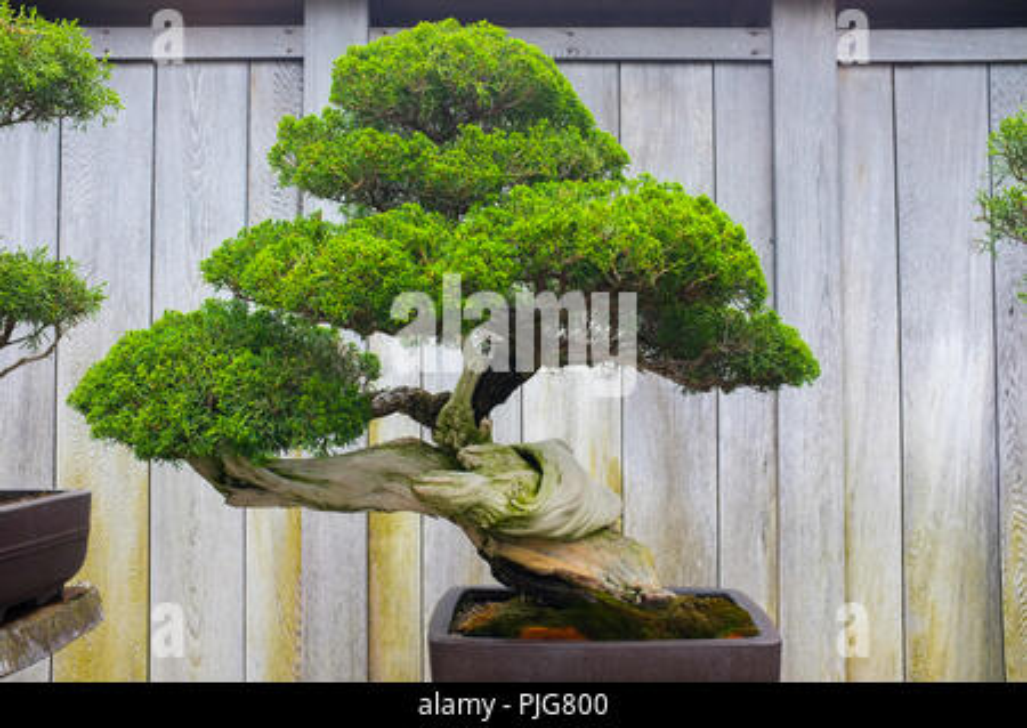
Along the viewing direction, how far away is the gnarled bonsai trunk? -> Around 1.60 m
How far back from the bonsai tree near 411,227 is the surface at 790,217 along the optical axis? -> Around 0.73 m
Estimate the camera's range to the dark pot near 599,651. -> Around 1.53 m
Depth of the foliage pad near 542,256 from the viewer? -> Around 1.47 m
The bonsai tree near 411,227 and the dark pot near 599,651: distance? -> Around 0.58 m
